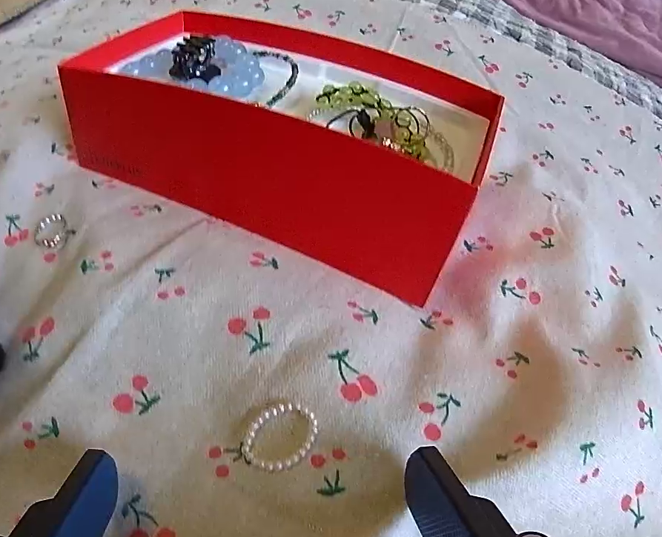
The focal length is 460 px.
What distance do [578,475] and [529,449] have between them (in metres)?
0.018

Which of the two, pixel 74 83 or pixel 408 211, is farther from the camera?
pixel 74 83

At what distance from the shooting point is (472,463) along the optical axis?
11.8 cm

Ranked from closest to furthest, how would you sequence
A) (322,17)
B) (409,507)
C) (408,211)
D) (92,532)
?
(92,532) → (409,507) → (408,211) → (322,17)

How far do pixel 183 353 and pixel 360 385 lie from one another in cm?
5.7

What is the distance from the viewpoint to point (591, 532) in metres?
0.110

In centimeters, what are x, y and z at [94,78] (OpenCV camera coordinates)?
(-9.3, -8.2, 15.9)

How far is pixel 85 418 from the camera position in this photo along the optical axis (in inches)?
4.58

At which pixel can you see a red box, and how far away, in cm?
(282, 183), 15.9 cm

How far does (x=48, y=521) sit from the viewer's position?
65mm

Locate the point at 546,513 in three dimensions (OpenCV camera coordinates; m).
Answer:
(0.064, 0.065, 0.105)

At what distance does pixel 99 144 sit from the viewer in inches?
7.23

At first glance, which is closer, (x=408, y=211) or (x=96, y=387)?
(x=96, y=387)

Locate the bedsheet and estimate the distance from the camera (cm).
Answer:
(594,406), 12.9 cm

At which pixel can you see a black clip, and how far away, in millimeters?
(196, 58), 191 millimeters

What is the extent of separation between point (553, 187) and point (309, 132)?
159 mm

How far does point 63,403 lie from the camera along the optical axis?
11.8 centimetres

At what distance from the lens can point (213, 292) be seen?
0.153 m

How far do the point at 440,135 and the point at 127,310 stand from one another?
0.144 meters

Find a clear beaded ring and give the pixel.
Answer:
(52,231)

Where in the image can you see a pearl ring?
(281, 435)

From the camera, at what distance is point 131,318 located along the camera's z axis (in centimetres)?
14.2
